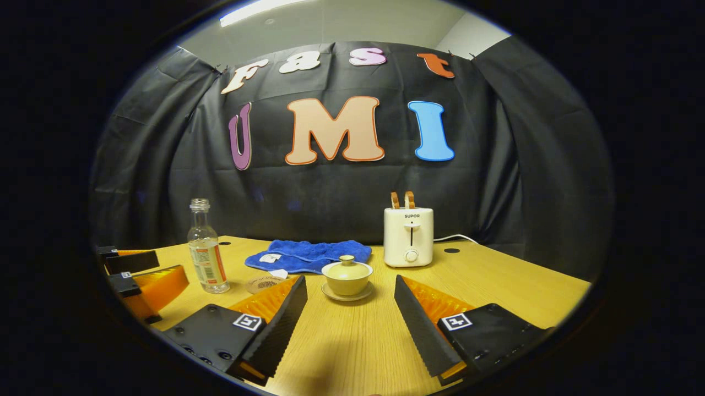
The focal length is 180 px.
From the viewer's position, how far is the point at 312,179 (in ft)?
2.123

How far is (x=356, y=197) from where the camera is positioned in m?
0.648

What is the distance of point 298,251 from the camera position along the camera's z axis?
0.486 m

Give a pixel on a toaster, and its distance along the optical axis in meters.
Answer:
[408, 236], 0.408 meters

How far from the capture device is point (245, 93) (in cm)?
63.0

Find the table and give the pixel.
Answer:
(512, 291)

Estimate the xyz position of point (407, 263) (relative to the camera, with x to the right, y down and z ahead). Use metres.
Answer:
(0.139, 0.178, 0.410)

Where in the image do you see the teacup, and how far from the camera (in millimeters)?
(347, 278), 258 millimeters

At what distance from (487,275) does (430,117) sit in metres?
0.670

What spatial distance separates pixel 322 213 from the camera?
0.669 meters

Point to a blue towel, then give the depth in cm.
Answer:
(308, 254), 46.6 cm

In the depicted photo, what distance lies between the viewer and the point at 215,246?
0.226 m

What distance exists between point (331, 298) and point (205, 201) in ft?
0.995

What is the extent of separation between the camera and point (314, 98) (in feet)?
1.998

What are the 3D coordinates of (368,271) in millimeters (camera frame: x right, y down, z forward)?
(27, 135, 281)

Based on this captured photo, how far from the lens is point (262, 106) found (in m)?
0.627

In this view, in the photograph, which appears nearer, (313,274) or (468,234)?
(313,274)

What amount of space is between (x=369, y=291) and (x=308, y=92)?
0.849 m

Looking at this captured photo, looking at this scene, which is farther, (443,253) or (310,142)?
(310,142)

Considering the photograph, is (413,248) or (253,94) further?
(253,94)

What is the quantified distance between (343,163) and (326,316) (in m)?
0.557
